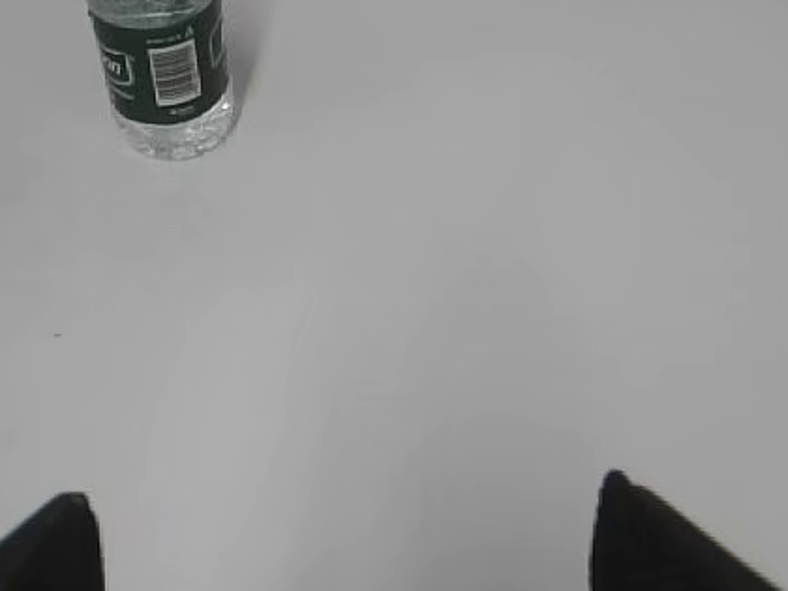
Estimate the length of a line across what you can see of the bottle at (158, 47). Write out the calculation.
Physical span: about 5.5 cm
Opposite edges: (100, 54), (223, 40)
Span in the image = sqrt((223 - 100)^2 + (54 - 40)^2) = 124 px
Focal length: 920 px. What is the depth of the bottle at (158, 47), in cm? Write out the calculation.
Distance = focal length * physical span / span in the image = 920 * 5.5 / 124 = 40.8 cm
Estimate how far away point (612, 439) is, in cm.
37.5
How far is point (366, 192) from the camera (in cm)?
45.1
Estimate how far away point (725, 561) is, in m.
0.097
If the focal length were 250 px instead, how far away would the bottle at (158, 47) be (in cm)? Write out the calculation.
Distance = focal length * physical span / span in the image = 250 * 5.5 / 124 = 11.1 cm
